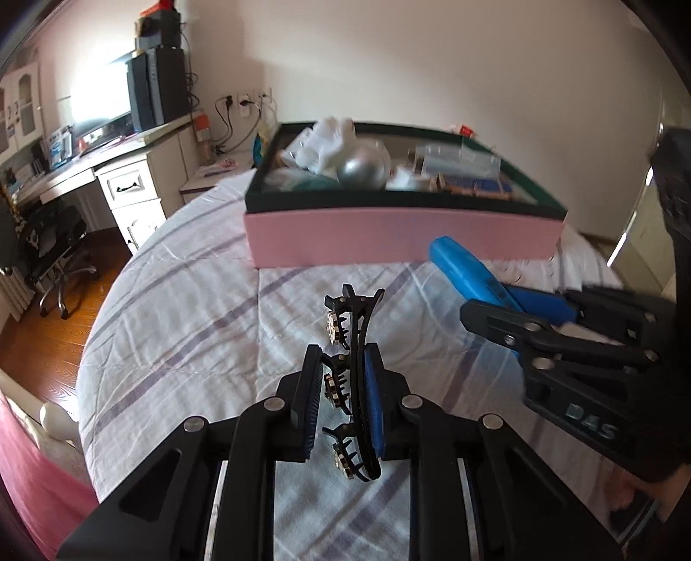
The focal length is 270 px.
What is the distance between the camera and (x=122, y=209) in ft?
2.598

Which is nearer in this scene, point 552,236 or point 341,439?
point 341,439

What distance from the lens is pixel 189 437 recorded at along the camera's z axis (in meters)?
0.058

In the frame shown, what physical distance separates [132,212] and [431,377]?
3.835 feet

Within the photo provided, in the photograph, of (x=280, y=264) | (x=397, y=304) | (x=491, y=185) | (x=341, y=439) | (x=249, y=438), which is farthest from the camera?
(x=491, y=185)

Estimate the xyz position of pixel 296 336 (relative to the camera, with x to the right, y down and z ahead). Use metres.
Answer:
(-0.023, 0.029, 0.144)

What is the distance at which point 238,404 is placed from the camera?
11.2 centimetres

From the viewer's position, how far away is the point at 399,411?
7.5 cm

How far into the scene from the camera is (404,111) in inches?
43.55

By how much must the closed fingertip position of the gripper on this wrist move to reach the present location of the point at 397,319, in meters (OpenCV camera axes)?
(0.035, -0.013, 0.025)

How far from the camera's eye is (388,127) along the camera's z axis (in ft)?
1.066

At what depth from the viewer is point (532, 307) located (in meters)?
0.123

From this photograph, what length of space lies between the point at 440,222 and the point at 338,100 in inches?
48.22

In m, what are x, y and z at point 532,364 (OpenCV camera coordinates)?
(0.069, 0.029, 0.073)

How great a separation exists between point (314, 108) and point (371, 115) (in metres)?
0.282

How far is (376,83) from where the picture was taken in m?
1.002

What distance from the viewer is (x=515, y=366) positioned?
130mm

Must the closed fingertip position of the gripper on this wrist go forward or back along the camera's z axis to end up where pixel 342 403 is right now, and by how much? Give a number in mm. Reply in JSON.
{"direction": "back", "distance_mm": 21}

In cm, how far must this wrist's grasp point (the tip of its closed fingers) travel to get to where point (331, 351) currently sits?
0.8

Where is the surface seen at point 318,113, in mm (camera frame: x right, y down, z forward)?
(-102, -828, 1103)

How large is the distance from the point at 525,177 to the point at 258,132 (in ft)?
3.716

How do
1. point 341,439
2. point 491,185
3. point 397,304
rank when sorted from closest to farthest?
1. point 341,439
2. point 397,304
3. point 491,185

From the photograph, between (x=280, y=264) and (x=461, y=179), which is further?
(x=461, y=179)

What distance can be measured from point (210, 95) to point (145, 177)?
1.962 ft

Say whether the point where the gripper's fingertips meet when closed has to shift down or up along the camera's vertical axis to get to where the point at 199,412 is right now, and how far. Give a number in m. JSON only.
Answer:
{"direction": "down", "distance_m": 0.029}

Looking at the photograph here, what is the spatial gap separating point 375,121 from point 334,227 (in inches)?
49.52

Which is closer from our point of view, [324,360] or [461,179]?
[324,360]
